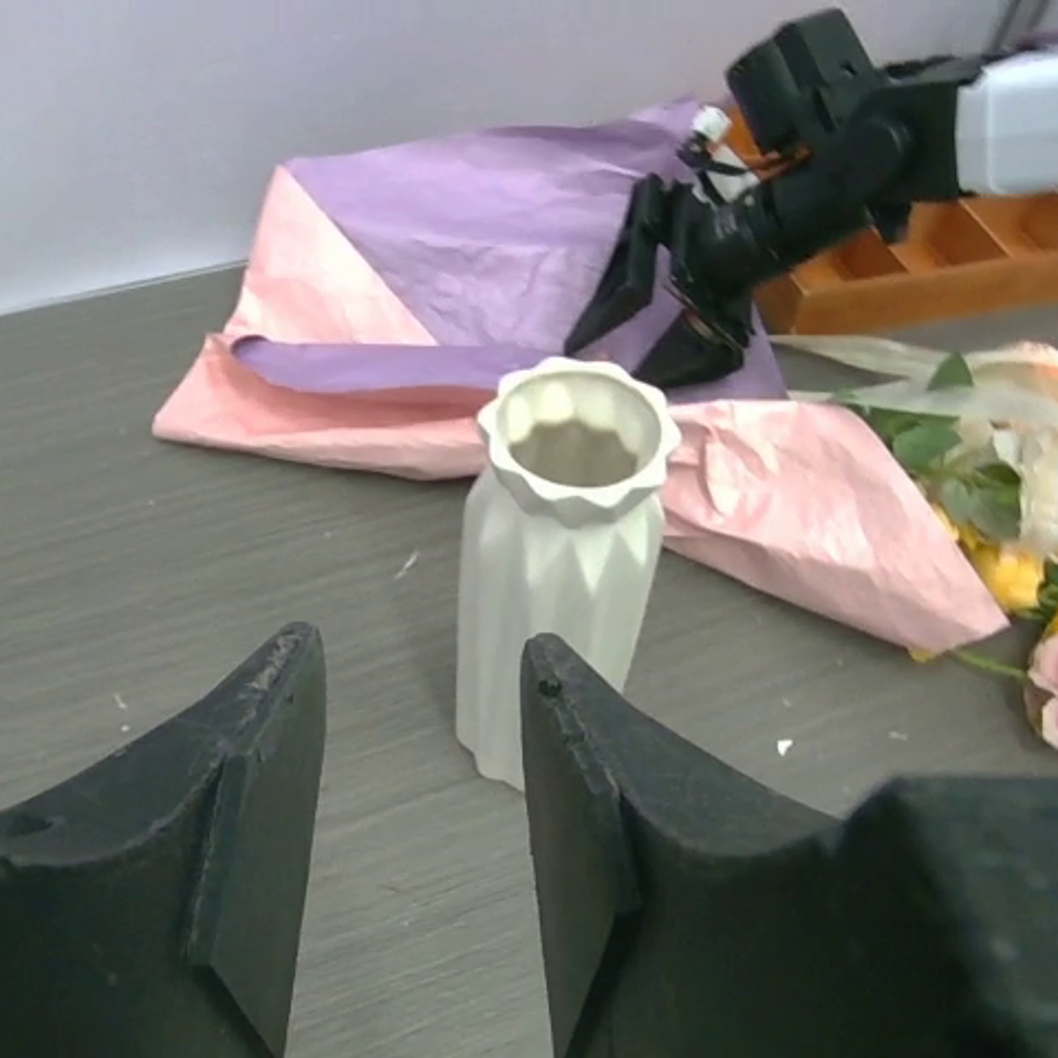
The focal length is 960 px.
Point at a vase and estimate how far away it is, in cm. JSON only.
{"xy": [560, 527], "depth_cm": 33.9}
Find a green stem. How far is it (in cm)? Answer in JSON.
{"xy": [981, 662], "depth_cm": 54.1}
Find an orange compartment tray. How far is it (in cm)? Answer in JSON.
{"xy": [995, 254], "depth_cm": 71.2}
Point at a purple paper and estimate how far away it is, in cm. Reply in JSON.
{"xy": [477, 214], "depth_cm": 71.2}
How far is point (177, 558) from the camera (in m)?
0.597
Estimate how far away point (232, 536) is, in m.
0.606
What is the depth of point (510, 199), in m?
0.713
